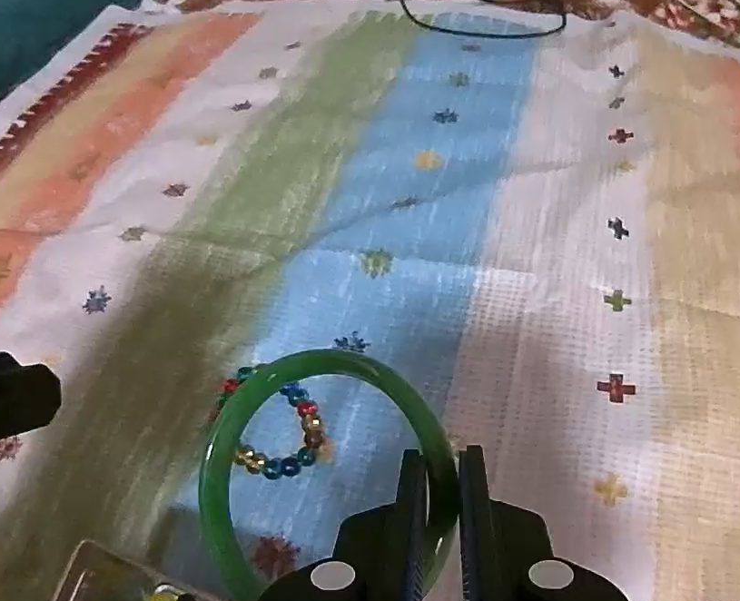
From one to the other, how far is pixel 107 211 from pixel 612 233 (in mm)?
374

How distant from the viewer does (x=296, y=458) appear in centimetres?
26.1

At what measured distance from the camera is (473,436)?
0.253 meters

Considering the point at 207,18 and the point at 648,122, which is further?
the point at 207,18

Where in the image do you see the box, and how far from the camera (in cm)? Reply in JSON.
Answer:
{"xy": [90, 596], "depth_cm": 17.8}

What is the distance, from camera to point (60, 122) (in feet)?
1.785

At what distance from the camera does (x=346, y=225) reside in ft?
1.183

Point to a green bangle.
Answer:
[215, 486]

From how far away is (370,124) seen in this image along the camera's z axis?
435 millimetres

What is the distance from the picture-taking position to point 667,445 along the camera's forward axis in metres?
0.231

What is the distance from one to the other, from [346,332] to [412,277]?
0.051m

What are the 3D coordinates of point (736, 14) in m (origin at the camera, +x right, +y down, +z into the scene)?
(0.444, -0.377, 0.526)

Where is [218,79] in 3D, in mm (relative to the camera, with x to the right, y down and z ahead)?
(-160, -226, 529)

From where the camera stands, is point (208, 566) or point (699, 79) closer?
point (208, 566)

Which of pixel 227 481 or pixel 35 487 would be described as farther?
pixel 35 487

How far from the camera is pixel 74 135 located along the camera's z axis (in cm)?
51.4

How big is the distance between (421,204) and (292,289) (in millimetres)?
100

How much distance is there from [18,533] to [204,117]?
0.378 meters

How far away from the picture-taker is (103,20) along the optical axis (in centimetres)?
69.9
